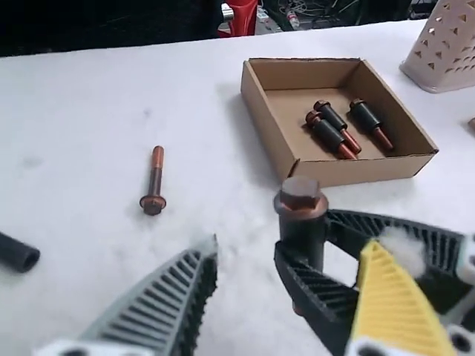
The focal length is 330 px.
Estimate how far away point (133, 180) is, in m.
0.299
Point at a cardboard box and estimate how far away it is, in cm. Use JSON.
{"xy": [356, 168], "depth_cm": 30.3}
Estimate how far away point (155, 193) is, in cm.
27.9
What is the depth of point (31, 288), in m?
0.232
